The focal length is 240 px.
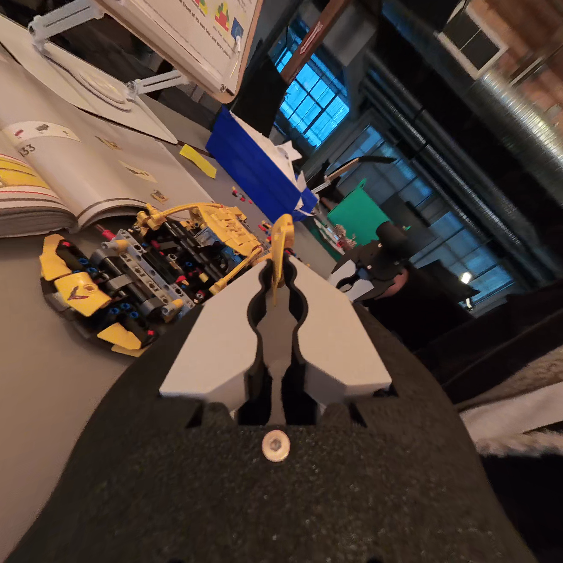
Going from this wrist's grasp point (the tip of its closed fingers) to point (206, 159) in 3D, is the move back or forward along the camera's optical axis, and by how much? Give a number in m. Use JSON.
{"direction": "forward", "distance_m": 0.390}

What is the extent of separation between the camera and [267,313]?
315 millimetres

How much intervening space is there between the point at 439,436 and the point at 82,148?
1.007 feet

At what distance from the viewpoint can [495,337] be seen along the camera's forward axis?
321mm

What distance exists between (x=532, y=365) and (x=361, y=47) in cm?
625.8

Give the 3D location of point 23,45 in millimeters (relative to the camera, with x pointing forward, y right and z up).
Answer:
(305, -333, 305)

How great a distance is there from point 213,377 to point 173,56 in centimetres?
43.9

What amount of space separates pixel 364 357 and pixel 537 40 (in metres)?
4.772

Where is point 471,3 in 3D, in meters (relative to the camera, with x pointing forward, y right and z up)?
(2.854, 2.301, 3.364)

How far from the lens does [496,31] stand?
9.513 ft

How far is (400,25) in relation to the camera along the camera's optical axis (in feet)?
9.449

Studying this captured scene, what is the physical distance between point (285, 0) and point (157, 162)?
6.047 metres

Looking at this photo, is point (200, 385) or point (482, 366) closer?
point (200, 385)

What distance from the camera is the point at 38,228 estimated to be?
0.536ft

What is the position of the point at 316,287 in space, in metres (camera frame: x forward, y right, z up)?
(0.106, 0.016, -0.003)

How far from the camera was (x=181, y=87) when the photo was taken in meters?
3.886

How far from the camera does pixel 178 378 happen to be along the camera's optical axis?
0.067 meters

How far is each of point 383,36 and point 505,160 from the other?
10.133 ft

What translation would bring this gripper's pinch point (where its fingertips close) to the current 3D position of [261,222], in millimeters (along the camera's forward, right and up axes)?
(385, -45, 119)

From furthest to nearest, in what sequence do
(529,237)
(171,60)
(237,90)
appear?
1. (529,237)
2. (237,90)
3. (171,60)

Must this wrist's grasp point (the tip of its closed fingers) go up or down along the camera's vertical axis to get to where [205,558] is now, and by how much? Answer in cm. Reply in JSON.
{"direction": "down", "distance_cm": 5.8}

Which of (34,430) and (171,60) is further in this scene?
(171,60)

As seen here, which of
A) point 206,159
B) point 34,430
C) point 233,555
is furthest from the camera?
point 206,159

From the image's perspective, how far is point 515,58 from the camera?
288.7 cm

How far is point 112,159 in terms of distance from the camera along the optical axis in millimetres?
263

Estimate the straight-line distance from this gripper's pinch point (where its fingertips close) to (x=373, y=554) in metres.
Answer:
0.130

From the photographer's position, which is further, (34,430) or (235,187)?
(235,187)
